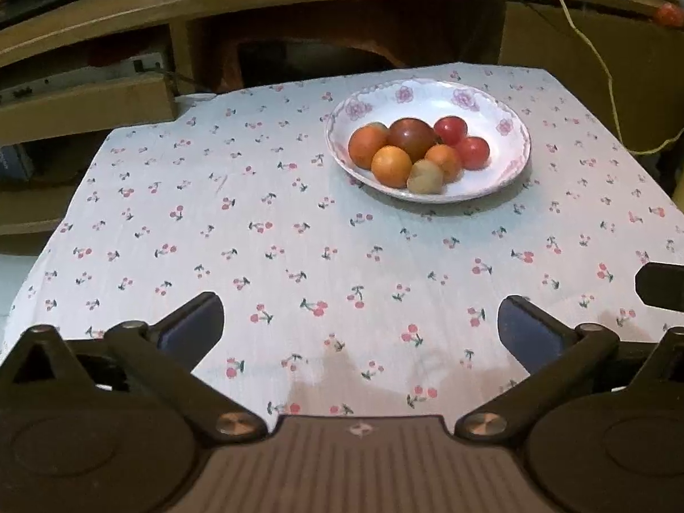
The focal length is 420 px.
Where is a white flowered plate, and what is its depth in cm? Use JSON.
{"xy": [427, 101], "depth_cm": 43.7}
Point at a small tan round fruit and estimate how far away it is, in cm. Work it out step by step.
Location: (427, 180)
Endpoints: (409, 176), (444, 178)
Size in the image = sqrt((444 - 409)^2 + (178 - 176)^2) = 35 px
Real size ≈ 2.8 cm
Distance from the camera = focal length * real size / size in the image = 420 * 2.8 / 35 = 33.6 cm
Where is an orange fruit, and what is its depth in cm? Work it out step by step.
Location: (440, 155)
Endpoints: (433, 146), (459, 176)
Size in the image = sqrt((459 - 433)^2 + (176 - 146)^2) = 40 px
Real size ≈ 3.3 cm
Distance from the camera = focal length * real size / size in the image = 420 * 3.3 / 40 = 34.6 cm
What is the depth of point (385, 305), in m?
0.279
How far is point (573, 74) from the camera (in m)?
0.548
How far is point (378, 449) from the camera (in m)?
0.055
